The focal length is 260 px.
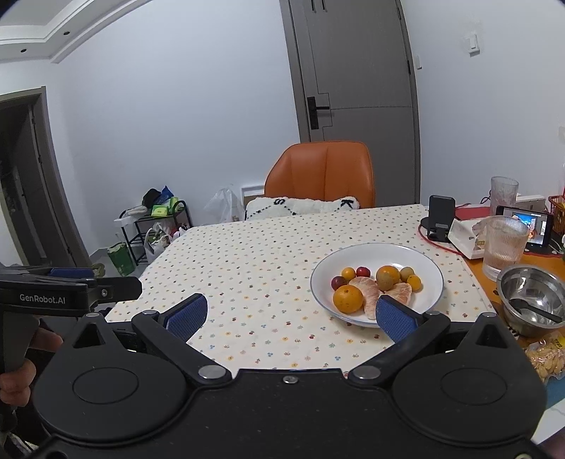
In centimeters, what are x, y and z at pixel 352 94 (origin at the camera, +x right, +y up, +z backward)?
(43.4, 97.9, -163.7)

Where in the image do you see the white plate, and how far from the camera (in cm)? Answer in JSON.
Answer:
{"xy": [374, 254], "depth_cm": 46.4}

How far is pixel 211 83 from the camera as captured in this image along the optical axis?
5.510 ft

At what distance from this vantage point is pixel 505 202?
45.7 cm

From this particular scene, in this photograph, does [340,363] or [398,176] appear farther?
[398,176]

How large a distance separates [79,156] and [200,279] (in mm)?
2585

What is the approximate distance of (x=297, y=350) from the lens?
32.7 centimetres

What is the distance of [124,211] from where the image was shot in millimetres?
2077

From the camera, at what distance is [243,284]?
1.588 ft

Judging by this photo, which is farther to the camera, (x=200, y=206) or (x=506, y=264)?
(x=200, y=206)

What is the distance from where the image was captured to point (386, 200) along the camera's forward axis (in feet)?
6.40

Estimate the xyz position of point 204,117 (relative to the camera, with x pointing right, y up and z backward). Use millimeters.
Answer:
(-652, 884, -1795)

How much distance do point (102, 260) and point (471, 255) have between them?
307.4 centimetres

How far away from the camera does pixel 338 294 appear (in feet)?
1.21

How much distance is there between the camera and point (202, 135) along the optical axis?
185.3cm

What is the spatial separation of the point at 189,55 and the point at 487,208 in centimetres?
210.7

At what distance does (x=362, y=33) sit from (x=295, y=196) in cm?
139.4

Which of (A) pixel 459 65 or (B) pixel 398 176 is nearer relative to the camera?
(A) pixel 459 65

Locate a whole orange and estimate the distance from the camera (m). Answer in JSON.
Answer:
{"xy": [348, 298], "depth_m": 0.356}
